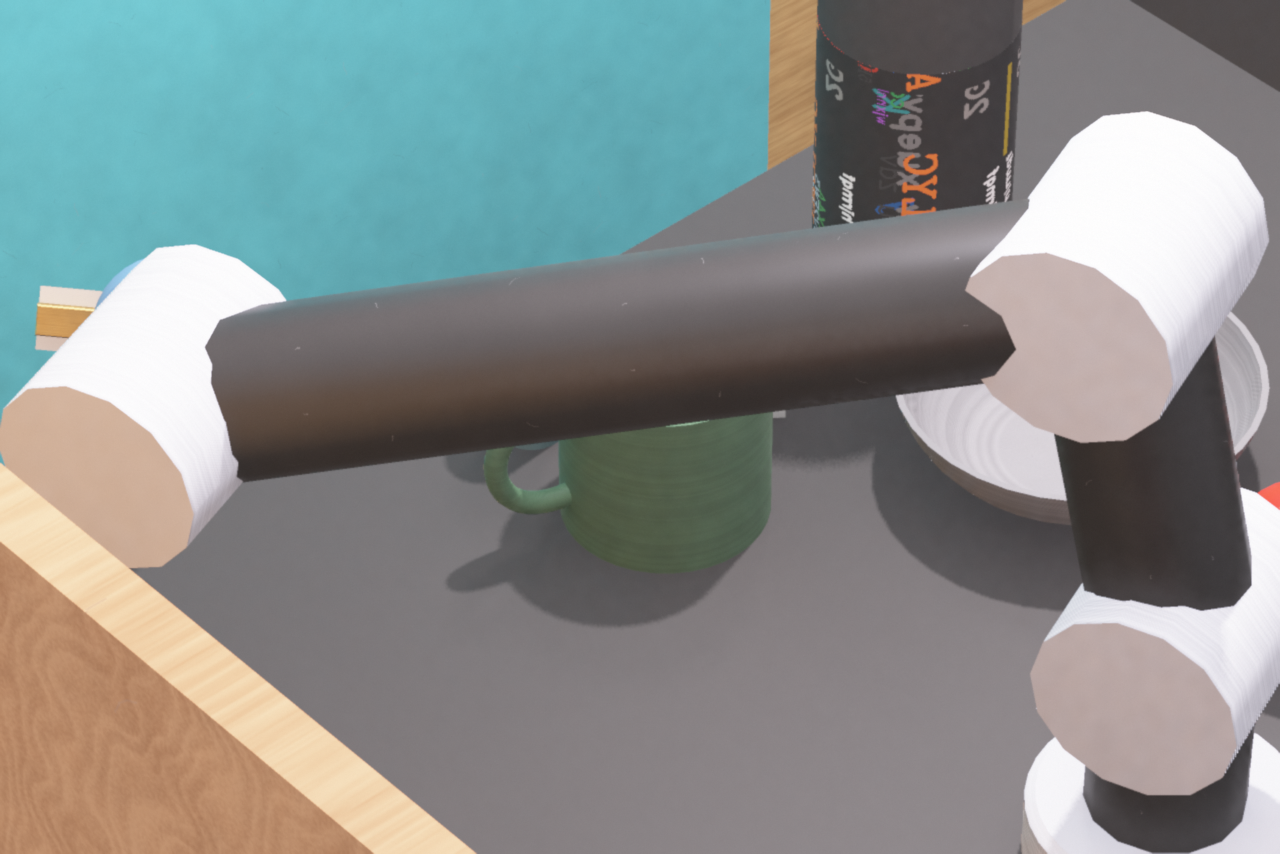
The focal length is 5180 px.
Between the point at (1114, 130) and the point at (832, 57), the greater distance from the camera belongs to the point at (832, 57).
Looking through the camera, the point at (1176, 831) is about 200 centimetres away.
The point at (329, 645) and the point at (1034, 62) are 51 centimetres apart.
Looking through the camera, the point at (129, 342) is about 189 centimetres away.
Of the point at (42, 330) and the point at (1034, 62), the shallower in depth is the point at (42, 330).
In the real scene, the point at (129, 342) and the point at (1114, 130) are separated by 37 centimetres, point to point.
